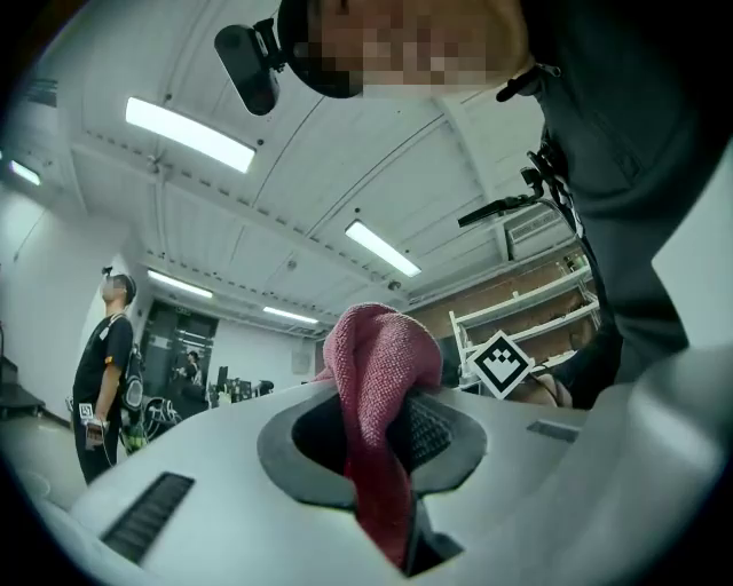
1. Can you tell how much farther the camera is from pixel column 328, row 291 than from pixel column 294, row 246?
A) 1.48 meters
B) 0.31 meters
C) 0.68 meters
A
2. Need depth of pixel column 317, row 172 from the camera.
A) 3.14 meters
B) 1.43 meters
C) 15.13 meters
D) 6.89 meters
B
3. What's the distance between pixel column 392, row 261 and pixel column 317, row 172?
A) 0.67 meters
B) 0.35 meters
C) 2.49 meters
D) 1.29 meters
D
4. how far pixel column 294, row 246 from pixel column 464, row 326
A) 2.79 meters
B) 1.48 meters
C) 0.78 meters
A
